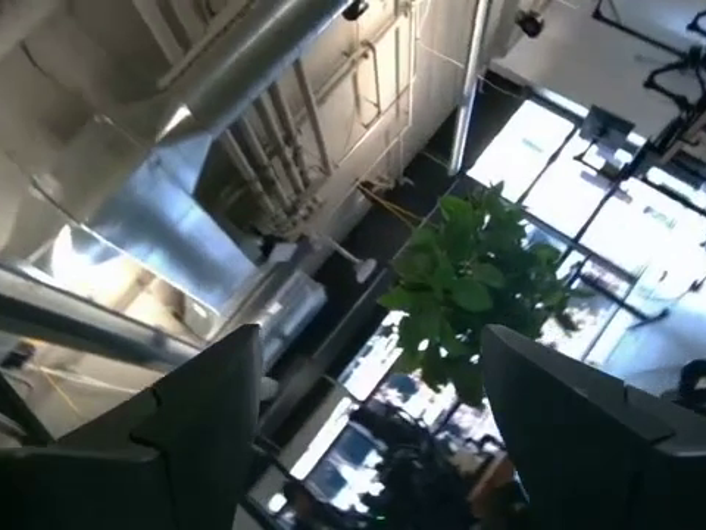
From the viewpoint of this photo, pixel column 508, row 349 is 0.1 m away.
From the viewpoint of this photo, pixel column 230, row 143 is 3.1 m away.
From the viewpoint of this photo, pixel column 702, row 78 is 3.3 m away.
